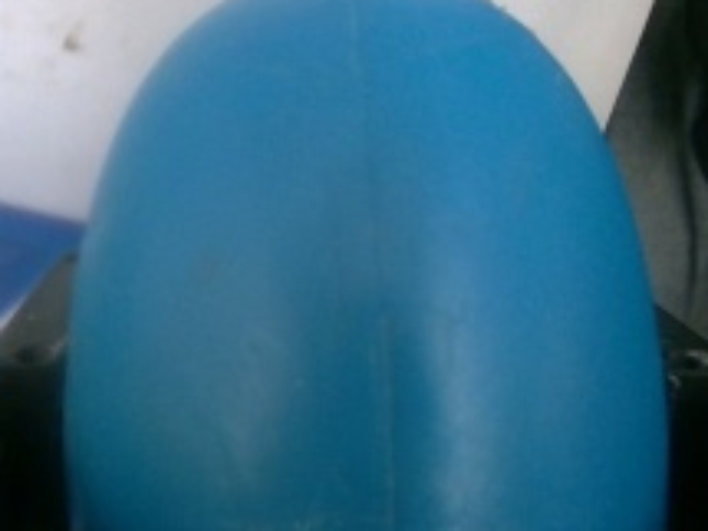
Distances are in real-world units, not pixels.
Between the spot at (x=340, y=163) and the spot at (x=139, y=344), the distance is 3 cm.
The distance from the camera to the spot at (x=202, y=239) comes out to 7 cm.
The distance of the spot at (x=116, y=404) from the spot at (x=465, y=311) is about 3 cm.
